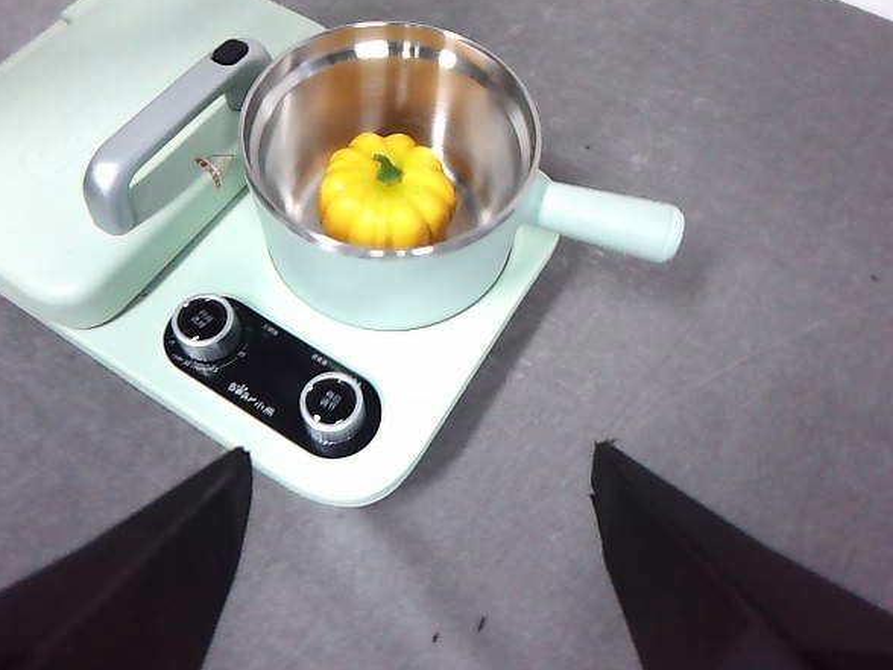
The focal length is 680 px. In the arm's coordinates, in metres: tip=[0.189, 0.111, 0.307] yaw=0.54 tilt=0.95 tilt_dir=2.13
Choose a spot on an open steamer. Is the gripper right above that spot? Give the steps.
Open steamer: at (392, 170)
Where the gripper would land: (423, 658)
Error right in the image ≈ -0.019 m
Error up in the image ≈ 0.226 m
Image right, in the arm's axes = (cos(yaw), sin(yaw)) = (cos(0.54), sin(0.54)) = (0.858, 0.514)
Image up, in the arm's axes = (-sin(yaw), cos(yaw)) = (-0.514, 0.858)
Move = error right × image right + error up × image up = -0.019 × (0.858, 0.514) + 0.226 × (-0.514, 0.858) = (-0.132, 0.184) m
Goal = tip + move = (0.189, 0.111) + (-0.132, 0.184) = (0.057, 0.295) m
Distance to move = √((-0.132)² + 0.184²) = 0.226 m
Lined up (within 0.02 m)? 0.226 ≥ 0.02, so no
